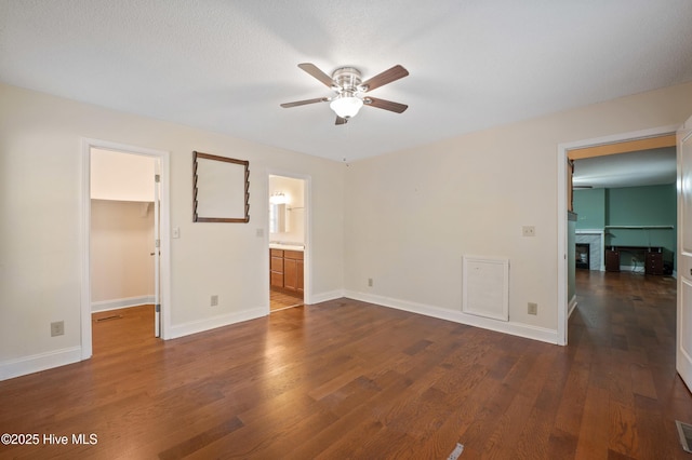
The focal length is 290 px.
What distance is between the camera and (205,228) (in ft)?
11.5

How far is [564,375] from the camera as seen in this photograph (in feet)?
7.81

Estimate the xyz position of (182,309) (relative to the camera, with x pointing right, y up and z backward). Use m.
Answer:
(-1.88, -0.91, -3.30)

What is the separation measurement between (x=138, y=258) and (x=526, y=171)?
5.55 m

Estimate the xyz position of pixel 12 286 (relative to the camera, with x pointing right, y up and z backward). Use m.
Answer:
(-2.77, -0.47, -2.39)

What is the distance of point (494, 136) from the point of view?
11.3 feet

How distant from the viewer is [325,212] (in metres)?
4.94

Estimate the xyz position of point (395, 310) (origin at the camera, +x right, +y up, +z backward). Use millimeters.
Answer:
(735, -1203, -4305)

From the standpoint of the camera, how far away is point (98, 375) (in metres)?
2.40

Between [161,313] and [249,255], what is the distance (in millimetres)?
1177

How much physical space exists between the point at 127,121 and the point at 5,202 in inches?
46.8

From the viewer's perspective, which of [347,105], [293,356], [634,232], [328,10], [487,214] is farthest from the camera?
[634,232]

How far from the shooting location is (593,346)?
296 cm

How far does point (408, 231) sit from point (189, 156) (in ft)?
9.99

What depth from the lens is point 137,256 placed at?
4.54 m

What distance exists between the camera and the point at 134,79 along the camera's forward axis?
2.29 meters

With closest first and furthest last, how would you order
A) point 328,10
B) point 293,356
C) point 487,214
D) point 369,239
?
point 328,10
point 293,356
point 487,214
point 369,239

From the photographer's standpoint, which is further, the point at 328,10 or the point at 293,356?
the point at 293,356

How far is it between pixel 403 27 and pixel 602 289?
650 cm

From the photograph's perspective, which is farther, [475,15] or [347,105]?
[347,105]

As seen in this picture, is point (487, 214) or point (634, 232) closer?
point (487, 214)

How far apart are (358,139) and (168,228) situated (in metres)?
2.54

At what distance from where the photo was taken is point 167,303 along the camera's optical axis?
3.19 metres
